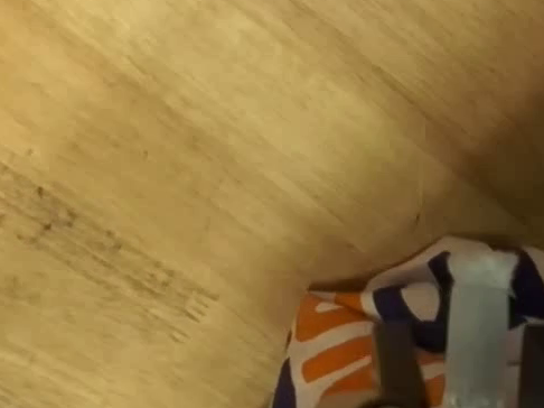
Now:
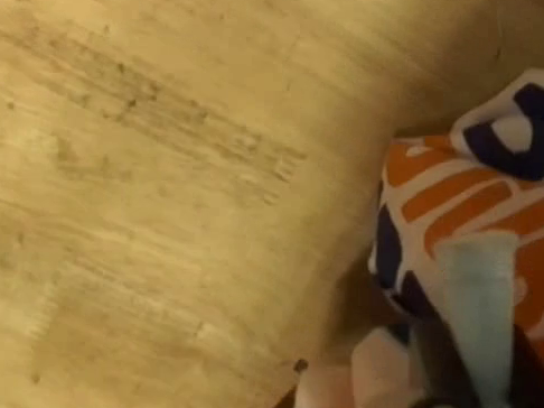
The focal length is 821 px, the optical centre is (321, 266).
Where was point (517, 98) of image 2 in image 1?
[431, 264]
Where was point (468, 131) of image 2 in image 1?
[378, 293]
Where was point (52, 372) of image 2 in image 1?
out of view
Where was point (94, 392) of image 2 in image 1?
out of view
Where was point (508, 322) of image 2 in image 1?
moved
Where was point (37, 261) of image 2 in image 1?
out of view
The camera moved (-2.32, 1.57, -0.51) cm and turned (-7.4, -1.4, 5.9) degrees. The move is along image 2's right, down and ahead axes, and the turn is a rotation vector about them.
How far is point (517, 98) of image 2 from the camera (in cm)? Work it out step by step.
Match in image 1: (431, 264)
Lens distortion: small
Without the rotation = (431, 264) rotated by (7.4, 1.4, -5.9) degrees = (446, 145)
Parallax in x = 446 − 517 = -71 px
Pixels from centre = 446 − 321 = 125 px
Depth = (focal length × move right − pixels from centre × move ahead) ÷ parallax = (821 × (-2.32) − 125 × (-0.51)) ÷ (-71) = (-1904.72 − (-63.75)) ÷ (-71) = -1840.97 ÷ (-71) = 25.9 cm
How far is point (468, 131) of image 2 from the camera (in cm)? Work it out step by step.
Match in image 1: (378, 293)
Lens distortion: small
Without the rotation = (378, 293) rotated by (7.4, 1.4, -5.9) degrees = (396, 180)
Parallax in x = 396 − 468 = -72 px
Pixels from centre = 396 − 321 = 75 px
Depth = (focal length × move right − pixels from centre × move ahead) ÷ parallax = (821 × (-2.32) − 75 × (-0.51)) ÷ (-72) = (-1904.72 − (-38.25)) ÷ (-72) = -1866.47 ÷ (-72) = 25.9 cm
